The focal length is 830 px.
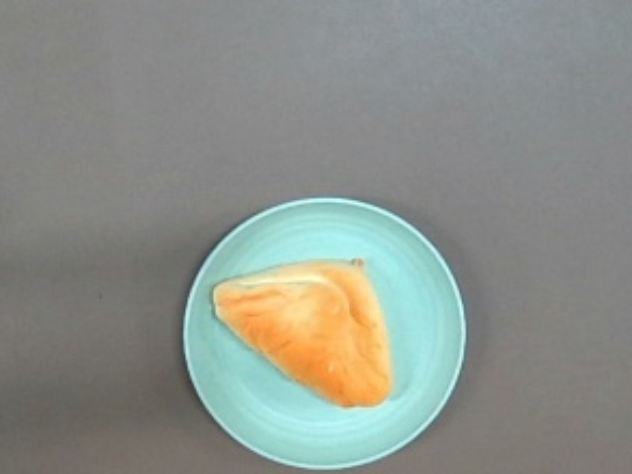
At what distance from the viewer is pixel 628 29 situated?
584mm

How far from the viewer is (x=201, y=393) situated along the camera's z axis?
598 millimetres

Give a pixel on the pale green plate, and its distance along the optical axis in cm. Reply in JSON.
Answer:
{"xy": [419, 382], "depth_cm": 60.4}

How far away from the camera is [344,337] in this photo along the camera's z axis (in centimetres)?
57.3

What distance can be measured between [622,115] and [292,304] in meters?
0.268

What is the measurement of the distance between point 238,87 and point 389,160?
11.8 centimetres

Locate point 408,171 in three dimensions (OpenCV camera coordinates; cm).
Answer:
(6.6, -4.6, 59.6)

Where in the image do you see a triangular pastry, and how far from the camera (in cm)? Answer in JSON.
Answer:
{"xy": [311, 332], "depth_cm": 56.6}

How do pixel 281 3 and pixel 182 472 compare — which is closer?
pixel 281 3

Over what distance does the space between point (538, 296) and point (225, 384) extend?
238 mm

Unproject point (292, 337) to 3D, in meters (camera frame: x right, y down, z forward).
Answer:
(-0.016, 0.069, 0.568)

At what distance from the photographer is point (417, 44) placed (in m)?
0.584

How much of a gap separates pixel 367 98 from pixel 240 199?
0.376 ft

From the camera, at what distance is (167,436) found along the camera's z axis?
2.039 ft

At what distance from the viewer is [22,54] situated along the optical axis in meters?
0.581

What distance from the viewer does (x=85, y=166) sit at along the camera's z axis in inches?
23.33

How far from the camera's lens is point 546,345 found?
2.018ft
